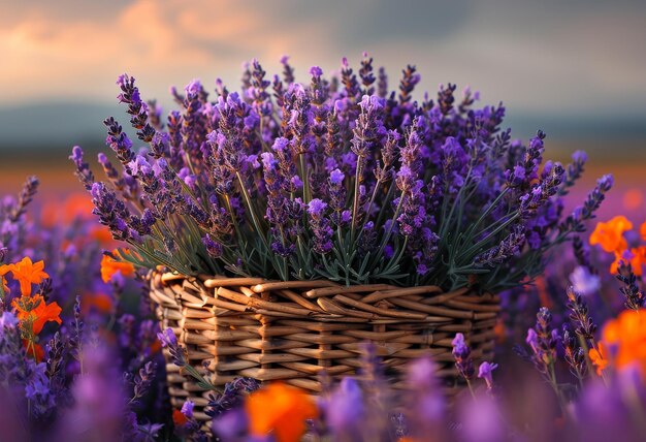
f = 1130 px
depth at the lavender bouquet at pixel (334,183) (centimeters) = 95.9
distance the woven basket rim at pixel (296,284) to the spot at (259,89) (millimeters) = 213
